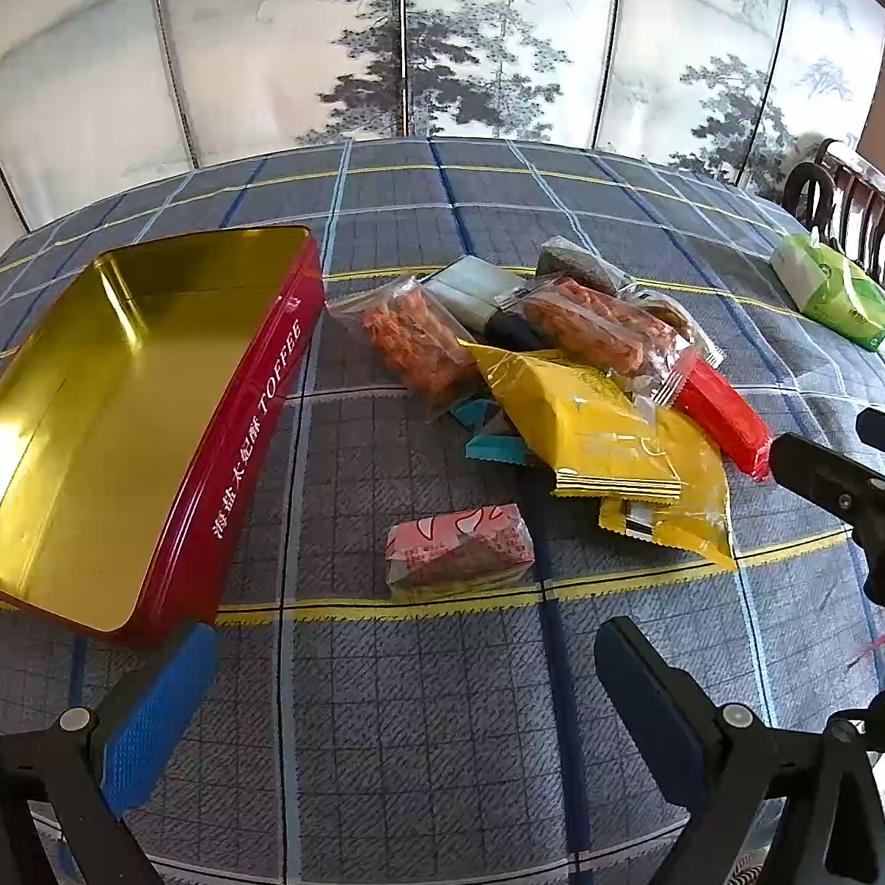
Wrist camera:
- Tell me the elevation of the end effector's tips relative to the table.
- I'd estimate 3.7 centimetres.
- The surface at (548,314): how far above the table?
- It's 3.0 centimetres up.
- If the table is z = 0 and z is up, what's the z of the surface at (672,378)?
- Its height is 3.3 centimetres.
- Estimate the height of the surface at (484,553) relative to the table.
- It's 3.0 centimetres up.
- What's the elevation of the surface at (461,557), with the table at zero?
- Its height is 2.9 centimetres.
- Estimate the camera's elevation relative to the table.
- The camera is at 16.8 centimetres.
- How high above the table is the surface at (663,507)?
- Its height is 1.7 centimetres.
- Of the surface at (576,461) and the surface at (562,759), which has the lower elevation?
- The surface at (562,759) is lower.
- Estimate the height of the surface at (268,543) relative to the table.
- Its height is 0.0 centimetres.
